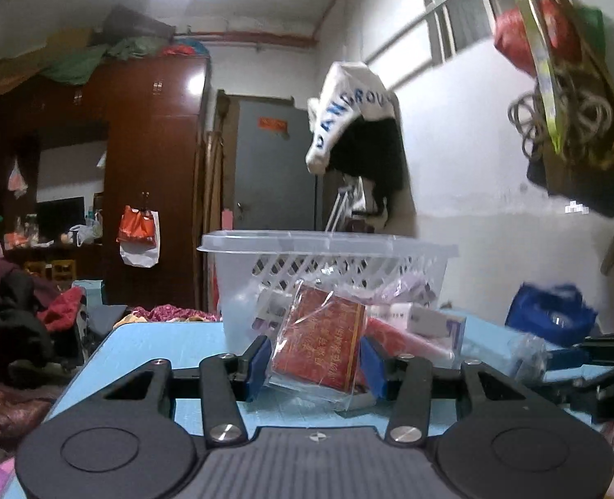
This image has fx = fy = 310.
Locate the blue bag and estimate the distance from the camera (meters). column 551, row 310, 0.61 m
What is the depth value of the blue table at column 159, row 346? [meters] Around 0.31 m
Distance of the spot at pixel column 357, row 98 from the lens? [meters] Around 1.32 m
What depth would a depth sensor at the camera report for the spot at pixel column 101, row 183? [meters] Around 2.41 m
